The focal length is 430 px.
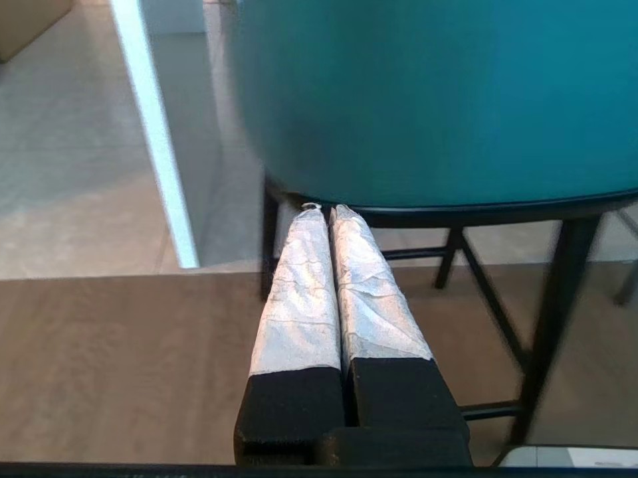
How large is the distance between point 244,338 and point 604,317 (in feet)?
2.579

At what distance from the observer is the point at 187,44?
0.922 m

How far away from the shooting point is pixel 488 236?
3.790ft

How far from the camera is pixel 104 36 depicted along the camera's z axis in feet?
7.302

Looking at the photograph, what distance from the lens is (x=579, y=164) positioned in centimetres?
30.2

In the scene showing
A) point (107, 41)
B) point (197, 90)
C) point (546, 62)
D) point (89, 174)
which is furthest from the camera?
point (107, 41)

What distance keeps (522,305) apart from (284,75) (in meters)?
0.912

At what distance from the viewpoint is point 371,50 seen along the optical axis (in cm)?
22.1

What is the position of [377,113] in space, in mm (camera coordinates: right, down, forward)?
(33, -72, 251)

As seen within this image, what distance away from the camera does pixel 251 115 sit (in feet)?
0.977

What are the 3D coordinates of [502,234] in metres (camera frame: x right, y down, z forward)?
(0.482, -0.011, 1.160)

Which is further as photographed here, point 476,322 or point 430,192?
point 476,322

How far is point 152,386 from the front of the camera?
0.799m

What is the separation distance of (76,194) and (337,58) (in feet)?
4.039

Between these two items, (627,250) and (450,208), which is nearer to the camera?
(450,208)

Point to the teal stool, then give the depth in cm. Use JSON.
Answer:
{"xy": [460, 100], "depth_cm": 24.4}

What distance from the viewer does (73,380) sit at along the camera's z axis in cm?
79.6

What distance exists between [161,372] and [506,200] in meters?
0.729
